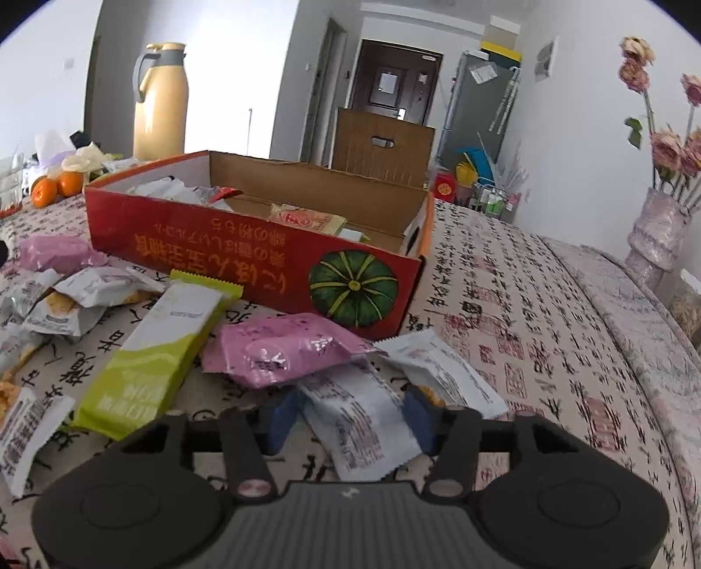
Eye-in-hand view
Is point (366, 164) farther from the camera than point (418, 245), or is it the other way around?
Probably point (366, 164).

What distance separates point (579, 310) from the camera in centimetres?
Roughly 36.4 cm from the viewpoint.

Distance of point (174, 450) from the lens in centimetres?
That's 6.5 cm.

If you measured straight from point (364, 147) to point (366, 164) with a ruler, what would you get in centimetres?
Just about 6.9 cm.

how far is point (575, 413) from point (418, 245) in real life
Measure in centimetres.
I get 18.1 cm.

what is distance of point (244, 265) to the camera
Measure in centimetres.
Close to 22.2 cm.

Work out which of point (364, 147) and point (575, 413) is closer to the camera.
Going with point (575, 413).

